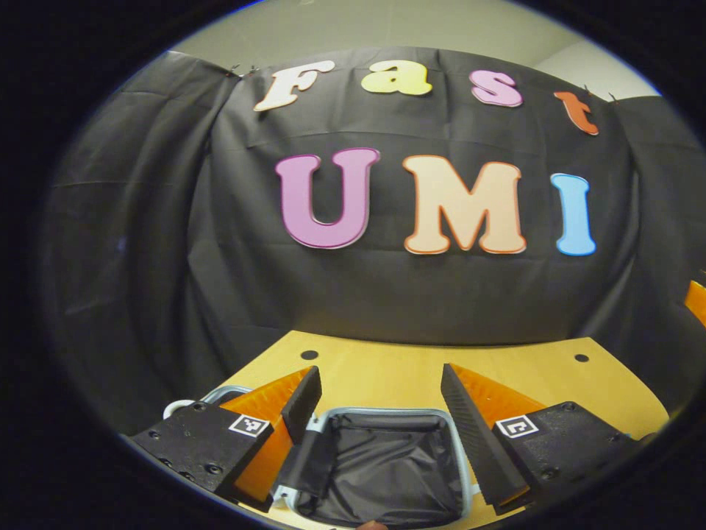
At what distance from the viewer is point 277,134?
2.004 feet

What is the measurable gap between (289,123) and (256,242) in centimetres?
44.2

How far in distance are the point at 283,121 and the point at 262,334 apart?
0.824 meters

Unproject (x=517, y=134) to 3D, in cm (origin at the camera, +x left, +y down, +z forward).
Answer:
(-45.7, -44.3, 45.7)

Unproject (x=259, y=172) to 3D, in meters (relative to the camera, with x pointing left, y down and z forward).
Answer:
(0.300, -0.325, 0.648)

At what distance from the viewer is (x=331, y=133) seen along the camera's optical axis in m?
0.577

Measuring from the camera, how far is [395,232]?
1.954ft

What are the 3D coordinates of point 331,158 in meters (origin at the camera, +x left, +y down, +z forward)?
(0.068, -0.333, 0.592)

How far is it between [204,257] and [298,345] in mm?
485

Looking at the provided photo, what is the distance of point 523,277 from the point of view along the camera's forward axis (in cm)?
53.4

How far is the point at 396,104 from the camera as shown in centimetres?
52.2

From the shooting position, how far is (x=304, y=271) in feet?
2.244

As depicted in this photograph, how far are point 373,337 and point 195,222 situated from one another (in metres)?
0.769

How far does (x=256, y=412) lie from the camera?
0.079 meters

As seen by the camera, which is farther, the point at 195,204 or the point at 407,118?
the point at 195,204

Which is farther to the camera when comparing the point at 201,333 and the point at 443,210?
the point at 201,333

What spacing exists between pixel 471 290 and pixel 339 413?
1.578ft

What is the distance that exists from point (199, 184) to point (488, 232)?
0.980 metres

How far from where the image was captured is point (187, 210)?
2.231ft

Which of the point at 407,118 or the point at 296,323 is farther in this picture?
the point at 296,323

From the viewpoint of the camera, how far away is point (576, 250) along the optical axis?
47.0 cm
